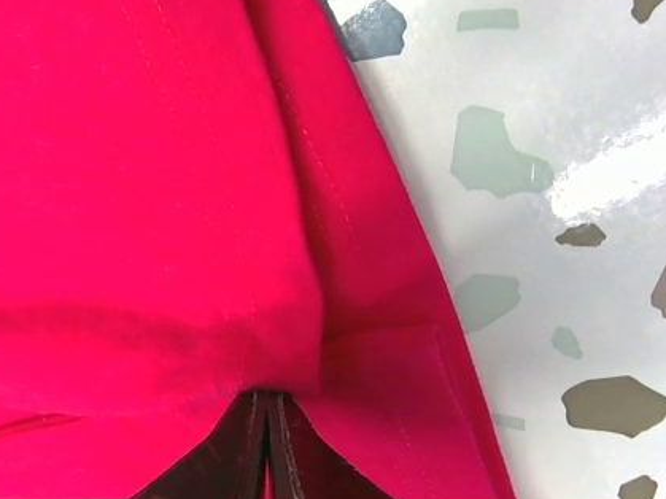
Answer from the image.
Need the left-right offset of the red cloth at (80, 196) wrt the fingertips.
1.8 inches to the left

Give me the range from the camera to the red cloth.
approximately 5.9 inches

